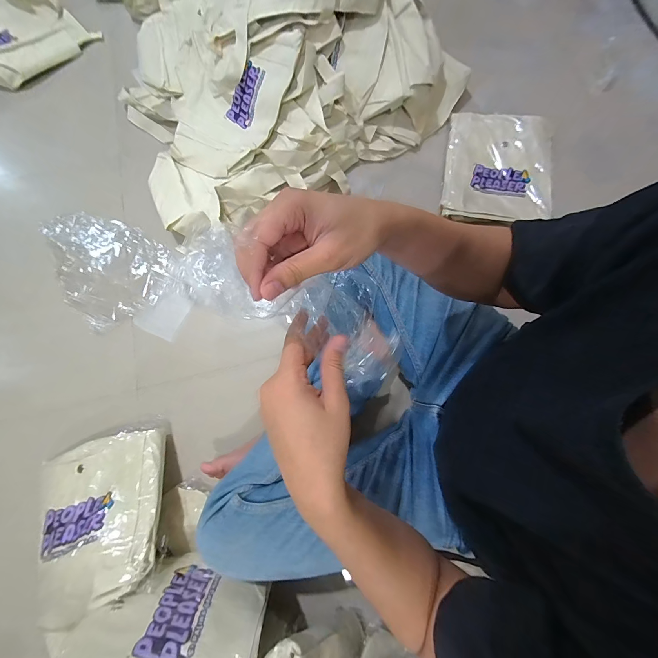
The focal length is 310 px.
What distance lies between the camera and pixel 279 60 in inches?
26.79

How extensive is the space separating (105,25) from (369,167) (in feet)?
2.925

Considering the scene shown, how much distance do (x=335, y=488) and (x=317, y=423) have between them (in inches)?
1.98

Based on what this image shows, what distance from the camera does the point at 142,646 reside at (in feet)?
1.245

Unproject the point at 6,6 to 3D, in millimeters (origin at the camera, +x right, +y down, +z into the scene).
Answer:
(-954, -953, 916)

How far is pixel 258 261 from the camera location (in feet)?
0.713

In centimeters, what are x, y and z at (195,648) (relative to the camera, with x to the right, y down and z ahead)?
(-16.1, 38.7, 37.6)

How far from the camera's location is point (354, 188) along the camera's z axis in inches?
28.64

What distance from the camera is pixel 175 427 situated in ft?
2.057

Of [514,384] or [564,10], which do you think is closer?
[514,384]

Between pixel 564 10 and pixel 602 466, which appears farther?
pixel 564 10

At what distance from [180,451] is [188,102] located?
2.695 ft

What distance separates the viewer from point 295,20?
66.6 cm

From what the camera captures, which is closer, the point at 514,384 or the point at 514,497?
the point at 514,497

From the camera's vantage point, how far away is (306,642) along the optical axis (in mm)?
383

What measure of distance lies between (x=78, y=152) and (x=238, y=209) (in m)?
0.625

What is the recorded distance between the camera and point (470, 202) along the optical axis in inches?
27.10

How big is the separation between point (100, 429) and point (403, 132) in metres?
0.952

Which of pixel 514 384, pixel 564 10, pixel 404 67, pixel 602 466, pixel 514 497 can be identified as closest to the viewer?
pixel 602 466

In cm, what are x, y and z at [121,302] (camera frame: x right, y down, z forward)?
(-45.4, -5.8, 68.0)

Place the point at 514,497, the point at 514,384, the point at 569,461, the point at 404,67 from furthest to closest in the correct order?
the point at 404,67, the point at 514,384, the point at 514,497, the point at 569,461

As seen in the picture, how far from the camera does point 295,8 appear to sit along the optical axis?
2.171ft

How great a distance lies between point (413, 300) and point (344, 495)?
33.6 centimetres
